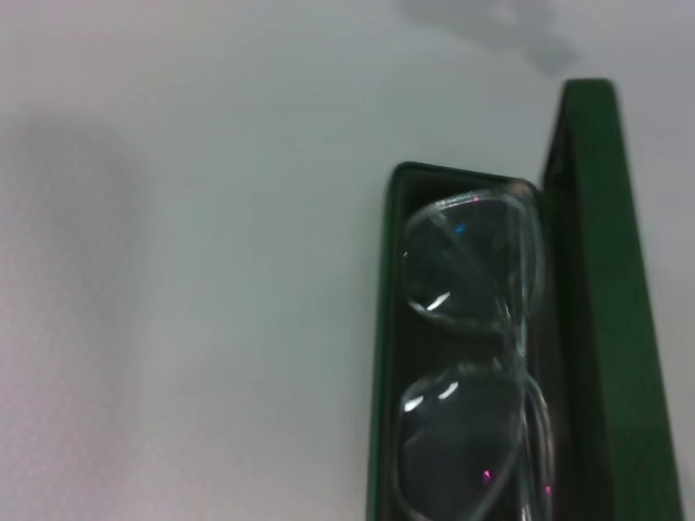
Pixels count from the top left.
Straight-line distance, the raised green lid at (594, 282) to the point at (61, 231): 192mm.
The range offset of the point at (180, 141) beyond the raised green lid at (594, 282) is 93mm.
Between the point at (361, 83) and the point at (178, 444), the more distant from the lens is the point at (361, 83).
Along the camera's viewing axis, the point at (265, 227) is 266mm out.
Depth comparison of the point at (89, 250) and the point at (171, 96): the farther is the point at (171, 96).
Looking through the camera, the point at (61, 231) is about 252mm away.
